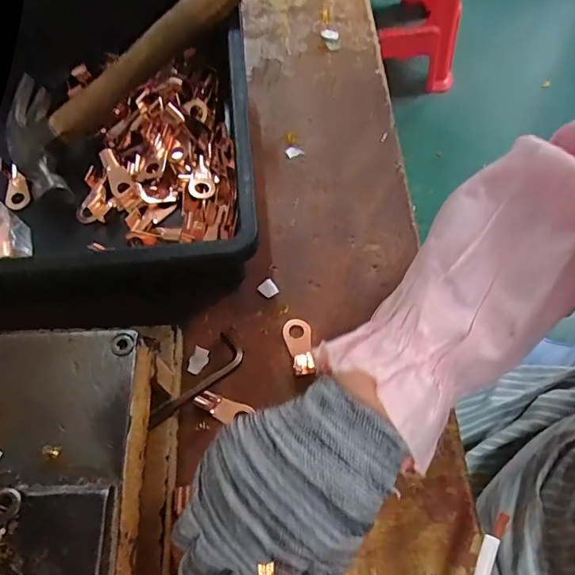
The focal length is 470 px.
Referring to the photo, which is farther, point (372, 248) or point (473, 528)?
point (372, 248)

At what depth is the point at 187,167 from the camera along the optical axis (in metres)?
0.37

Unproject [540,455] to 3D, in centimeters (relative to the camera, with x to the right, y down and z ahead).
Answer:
(19.9, 13.2, 34.9)

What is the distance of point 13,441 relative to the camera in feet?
0.69

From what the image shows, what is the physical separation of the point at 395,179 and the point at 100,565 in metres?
0.32

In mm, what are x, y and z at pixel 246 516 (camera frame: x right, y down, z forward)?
(-17, 99, 191)

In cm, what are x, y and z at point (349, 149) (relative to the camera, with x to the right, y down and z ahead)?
(4.9, -10.5, 38.8)

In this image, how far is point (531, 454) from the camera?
36.0 centimetres

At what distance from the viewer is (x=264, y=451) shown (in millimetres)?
210

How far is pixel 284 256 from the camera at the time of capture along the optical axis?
0.35 metres

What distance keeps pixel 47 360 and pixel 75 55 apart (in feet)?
1.11

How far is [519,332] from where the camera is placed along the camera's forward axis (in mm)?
224

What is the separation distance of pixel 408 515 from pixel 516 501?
135 millimetres

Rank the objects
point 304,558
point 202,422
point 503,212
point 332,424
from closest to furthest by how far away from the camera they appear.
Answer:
1. point 304,558
2. point 332,424
3. point 503,212
4. point 202,422

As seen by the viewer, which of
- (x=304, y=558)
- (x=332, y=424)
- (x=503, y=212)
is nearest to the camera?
(x=304, y=558)

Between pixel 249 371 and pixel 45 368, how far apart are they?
0.13 meters

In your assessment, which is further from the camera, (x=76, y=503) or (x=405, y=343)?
(x=405, y=343)

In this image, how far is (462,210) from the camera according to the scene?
0.26 meters

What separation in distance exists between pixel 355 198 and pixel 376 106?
9.5cm

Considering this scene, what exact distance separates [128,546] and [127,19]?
16.38 inches

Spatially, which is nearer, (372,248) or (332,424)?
(332,424)

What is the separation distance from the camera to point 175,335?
30.9 cm

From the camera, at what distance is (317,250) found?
0.35 metres
